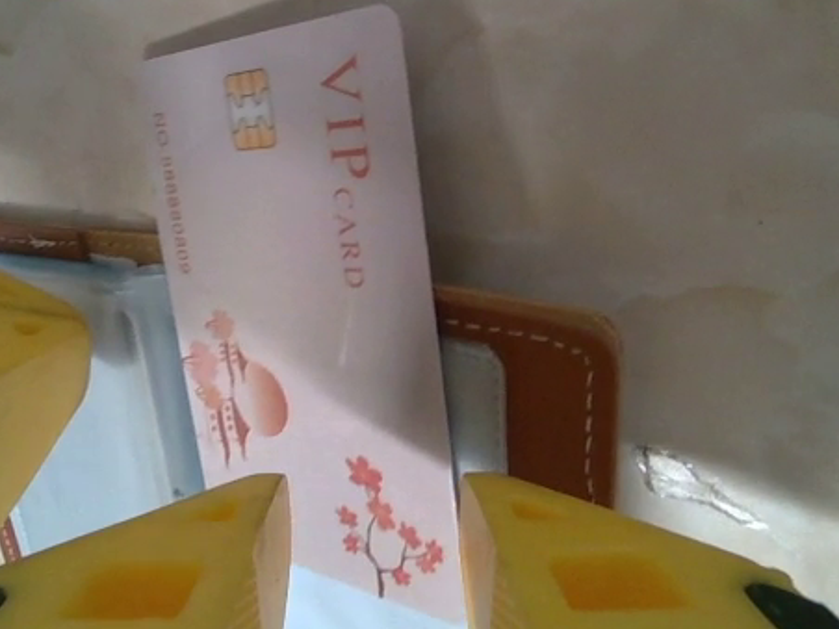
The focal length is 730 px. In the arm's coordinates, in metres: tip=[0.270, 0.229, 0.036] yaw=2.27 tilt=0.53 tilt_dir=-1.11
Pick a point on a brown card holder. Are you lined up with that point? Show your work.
Brown card holder: pixel (541, 385)
Going straight down, the gripper lands at: (412, 464)
Error right in the image: about 0.016 m
Error up in the image: about 0.016 m
Image right, in the arm's axes = (cos(yaw), sin(yaw)) = (cos(2.27), sin(2.27)) = (-0.644, 0.765)
Image up, in the arm's axes = (-sin(yaw), cos(yaw)) = (-0.765, -0.644)
Move = error right * image right + error up * image up = 0.016 * (-0.644, 0.765) + 0.016 * (-0.765, -0.644) = (-0.023, 0.002) m
Goal = tip + move = (0.270, 0.229) + (-0.023, 0.002) = (0.247, 0.231) m
Length of the move = sqrt((-0.023)^2 + 0.002^2) = 0.023 m
Lined up (within 0.02 m)? 0.023 >= 0.02, so no
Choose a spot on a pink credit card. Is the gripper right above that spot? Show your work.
Pink credit card: pixel (307, 301)
Going straight down, the gripper lands at: (412, 464)
Error right in the image: about -0.018 m
Error up in the image: about 0.020 m
Image right, in the arm's axes = (cos(yaw), sin(yaw)) = (cos(2.27), sin(2.27)) = (-0.644, 0.765)
Image up, in the arm's axes = (-sin(yaw), cos(yaw)) = (-0.765, -0.644)
Move = error right * image right + error up * image up = -0.018 * (-0.644, 0.765) + 0.020 * (-0.765, -0.644) = (-0.004, -0.027) m
Goal = tip + move = (0.270, 0.229) + (-0.004, -0.027) = (0.266, 0.202) m
Length of the move = sqrt((-0.004)^2 + (-0.027)^2) = 0.027 m
Lined up (within 0.02 m)? 0.027 >= 0.02, so no
